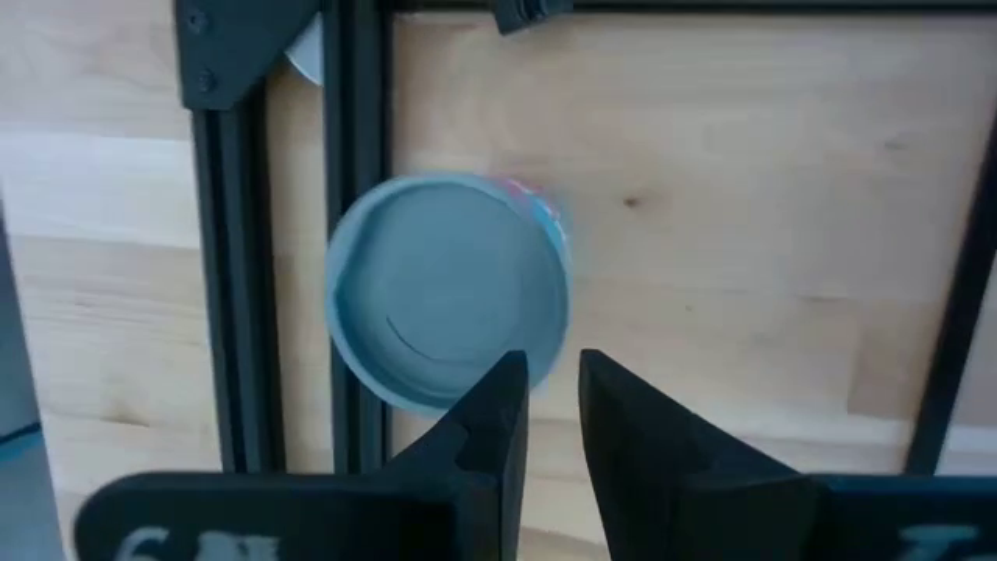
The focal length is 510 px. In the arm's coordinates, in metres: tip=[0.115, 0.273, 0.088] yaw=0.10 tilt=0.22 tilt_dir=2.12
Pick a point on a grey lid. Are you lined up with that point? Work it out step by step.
Grey lid: at (447, 275)
Going straight down, the gripper lands at: (551, 346)
Error right in the picture ≈ -0.027 m
Error up in the picture ≈ 0.019 m
Picture right, in the arm's axes = (cos(yaw), sin(yaw)) = (cos(0.10), sin(0.10)) = (0.995, 0.100)
Picture up, in the arm's axes = (-sin(yaw), cos(yaw)) = (-0.100, 0.995)
Move = error right · picture right + error up · picture up = -0.027 · (0.995, 0.100) + 0.019 · (-0.100, 0.995) = (-0.029, 0.016) m
Target = tip + move = (0.115, 0.273) + (-0.029, 0.016) = (0.086, 0.289) m
Distance to move = √((-0.029)² + 0.016²) = 0.033 m
Lined up (within 0.02 m)? 0.033 ≥ 0.02, so no
